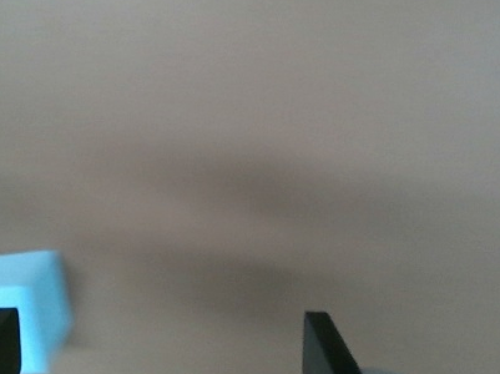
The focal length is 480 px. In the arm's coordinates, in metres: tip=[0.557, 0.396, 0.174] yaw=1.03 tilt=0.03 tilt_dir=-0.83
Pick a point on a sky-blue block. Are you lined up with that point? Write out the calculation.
Sky-blue block: at (24, 281)
Going straight down, the gripper lands at: (182, 192)
Gap right in the picture ≈ -0.099 m
Gap up in the picture ≈ -0.044 m
Picture right, in the arm's axes = (cos(yaw), sin(yaw)) = (cos(1.03), sin(1.03)) = (0.515, 0.857)
Picture up, in the arm's axes = (-sin(yaw), cos(yaw)) = (-0.857, 0.515)
Move = gap right · picture right + gap up · picture up = -0.099 · (0.515, 0.857) + (-0.044) · (-0.857, 0.515) = (-0.013, -0.108) m
Target = tip + move = (0.557, 0.396) + (-0.013, -0.108) = (0.544, 0.288) m
Distance to move = √((-0.013)² + (-0.108)²) = 0.109 m
Lined up (within 0.02 m)? 0.109 ≥ 0.02, so no
